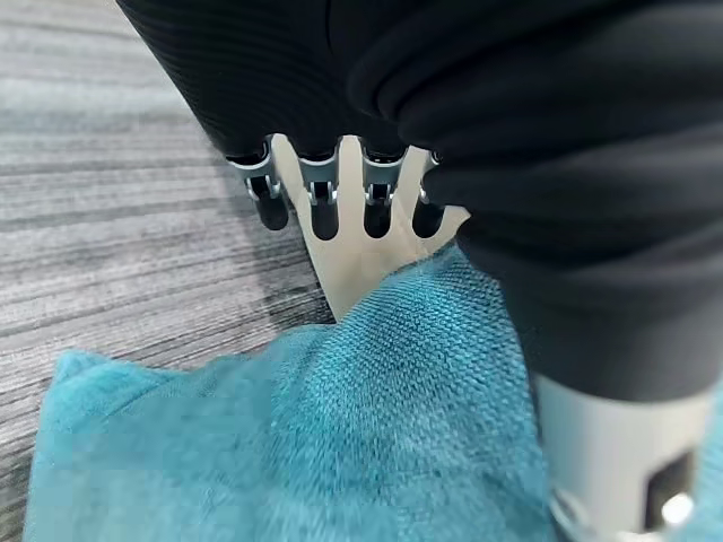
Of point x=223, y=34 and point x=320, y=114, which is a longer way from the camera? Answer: Point x=320, y=114
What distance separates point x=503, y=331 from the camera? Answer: Around 10.7 centimetres
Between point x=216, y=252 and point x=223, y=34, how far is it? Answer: Around 56.9 centimetres
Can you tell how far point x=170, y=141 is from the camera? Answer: Around 64.9 centimetres
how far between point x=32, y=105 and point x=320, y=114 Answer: Around 73.9 centimetres
